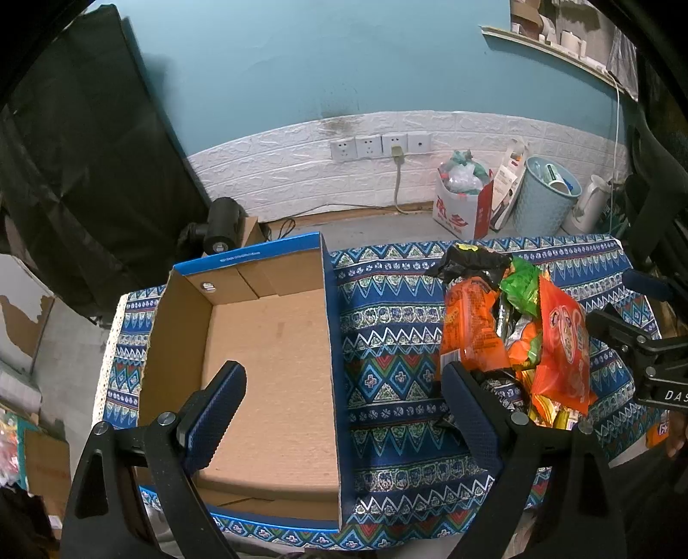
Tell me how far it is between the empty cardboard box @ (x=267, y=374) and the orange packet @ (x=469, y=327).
That's roughly 0.261 meters.
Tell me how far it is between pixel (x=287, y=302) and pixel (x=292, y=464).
That's roughly 0.230 meters.
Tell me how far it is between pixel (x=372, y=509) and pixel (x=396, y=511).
That's roughly 0.029 meters.
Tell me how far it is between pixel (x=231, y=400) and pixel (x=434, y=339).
That's roughly 0.288 meters.
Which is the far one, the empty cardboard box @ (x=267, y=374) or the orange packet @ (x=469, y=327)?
The empty cardboard box is farther.
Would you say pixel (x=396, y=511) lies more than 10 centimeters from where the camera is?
yes
